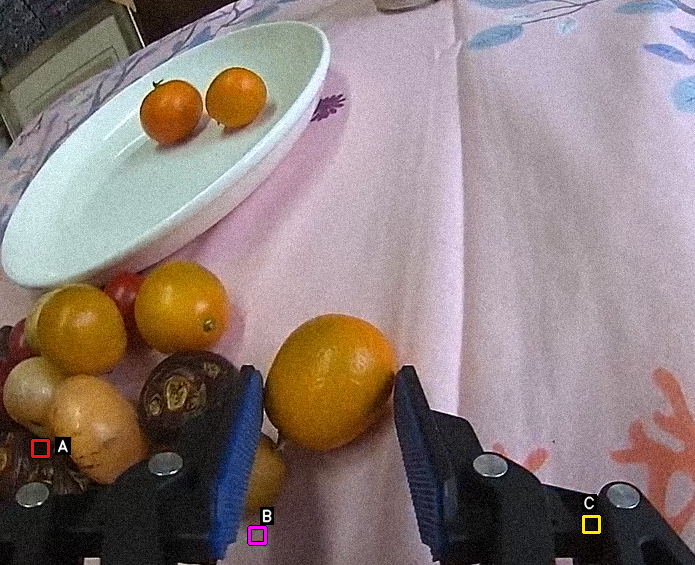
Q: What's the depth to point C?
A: 6.4 centimeters.
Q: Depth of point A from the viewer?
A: 16.3 centimeters.
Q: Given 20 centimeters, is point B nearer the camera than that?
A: Yes.
